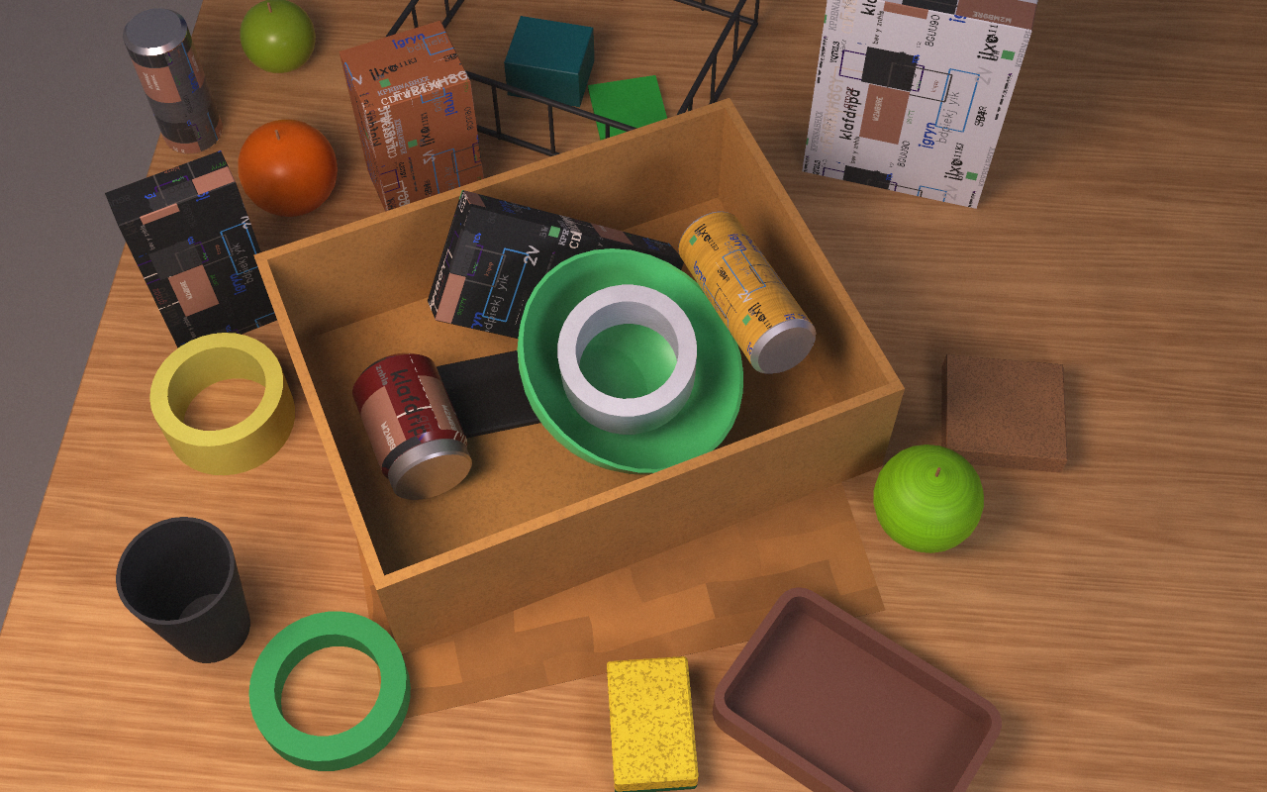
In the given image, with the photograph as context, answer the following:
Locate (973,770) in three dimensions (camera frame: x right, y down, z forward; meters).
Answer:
(0.234, 0.258, 1.043)

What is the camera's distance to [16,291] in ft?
7.47

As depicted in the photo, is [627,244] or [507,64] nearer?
[627,244]

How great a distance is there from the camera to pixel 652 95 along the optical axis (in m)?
1.39

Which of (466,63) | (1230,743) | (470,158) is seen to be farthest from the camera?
(466,63)

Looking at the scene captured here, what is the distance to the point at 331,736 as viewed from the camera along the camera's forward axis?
1063 millimetres

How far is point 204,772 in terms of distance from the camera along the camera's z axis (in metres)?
1.07

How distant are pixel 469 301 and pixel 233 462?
0.744 ft

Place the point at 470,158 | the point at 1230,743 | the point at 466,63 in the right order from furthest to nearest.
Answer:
the point at 466,63 → the point at 470,158 → the point at 1230,743

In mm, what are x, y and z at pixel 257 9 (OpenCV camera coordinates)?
(-339, -349, 1368)

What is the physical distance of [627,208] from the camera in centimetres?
128.8

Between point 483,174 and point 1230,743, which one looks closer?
point 1230,743

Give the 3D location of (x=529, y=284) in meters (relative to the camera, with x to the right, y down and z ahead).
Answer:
(-0.080, -0.085, 1.159)

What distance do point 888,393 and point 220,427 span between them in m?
0.53

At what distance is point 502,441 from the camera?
3.958 ft

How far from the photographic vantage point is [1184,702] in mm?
1099

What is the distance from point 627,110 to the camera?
1.38 m

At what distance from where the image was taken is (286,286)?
3.902 feet

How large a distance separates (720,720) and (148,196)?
562 mm

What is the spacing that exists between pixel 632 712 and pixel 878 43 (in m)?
0.55

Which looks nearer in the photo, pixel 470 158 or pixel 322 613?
pixel 322 613

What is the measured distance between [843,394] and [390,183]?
41.4 centimetres

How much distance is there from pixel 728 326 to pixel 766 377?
0.13 m
